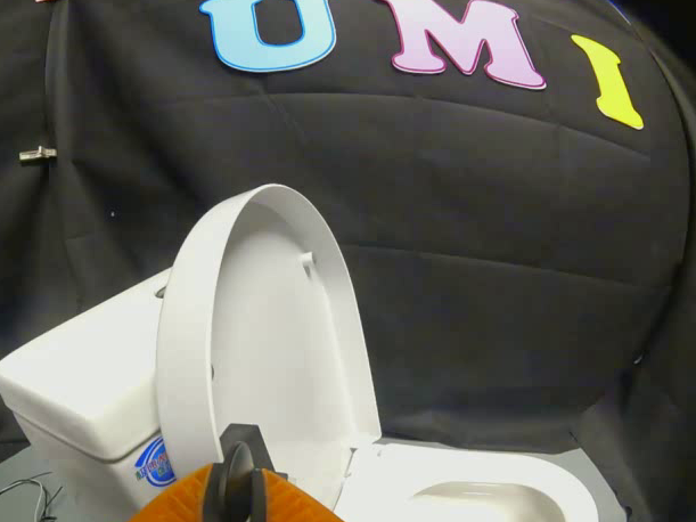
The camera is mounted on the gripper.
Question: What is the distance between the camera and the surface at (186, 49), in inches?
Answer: 29in, roughly.

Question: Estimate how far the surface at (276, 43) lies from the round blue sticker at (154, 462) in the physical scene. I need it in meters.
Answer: Roughly 0.92m.

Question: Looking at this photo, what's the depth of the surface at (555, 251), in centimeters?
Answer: 82cm.

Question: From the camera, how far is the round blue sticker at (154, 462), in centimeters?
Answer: It's about 14cm away.

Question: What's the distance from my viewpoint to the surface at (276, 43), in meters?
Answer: Maybe 0.73m.

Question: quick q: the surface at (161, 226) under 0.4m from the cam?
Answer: no

